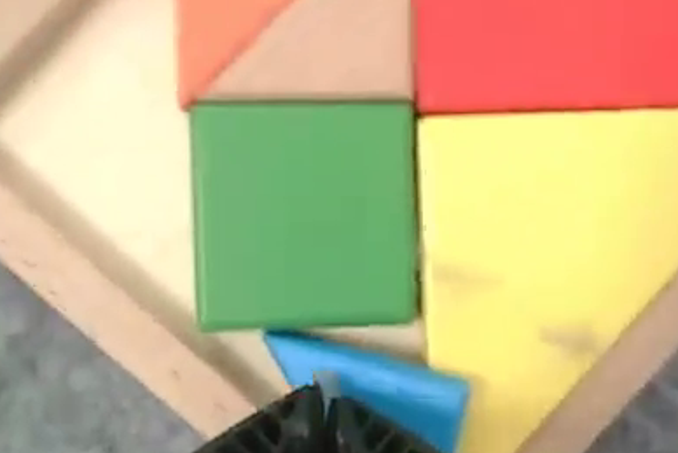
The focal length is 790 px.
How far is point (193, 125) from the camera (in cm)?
12.3
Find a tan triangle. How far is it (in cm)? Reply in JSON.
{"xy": [339, 42], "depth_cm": 12.6}
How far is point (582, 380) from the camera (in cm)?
13.4
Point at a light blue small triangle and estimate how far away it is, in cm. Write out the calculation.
Location: (422, 399)
Edges: (267, 333), (460, 419)
Span in the image = √((460 − 267)² + (419 − 333)²) = 211 px
Actual span ≈ 3.4 cm
Depth = focal length × actual span / span in the image = 790 × 3.4 / 211 = 12.7 cm
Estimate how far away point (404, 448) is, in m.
0.112
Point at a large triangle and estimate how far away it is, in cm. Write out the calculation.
Location: (603, 200)
Edges: (455, 117), (652, 296)
Span in the image = √((652 − 455)² + (296 − 117)²) = 266 px
Actual span ≈ 4.5 cm
Depth = focal length × actual span / span in the image = 790 × 4.5 / 266 = 13.4 cm
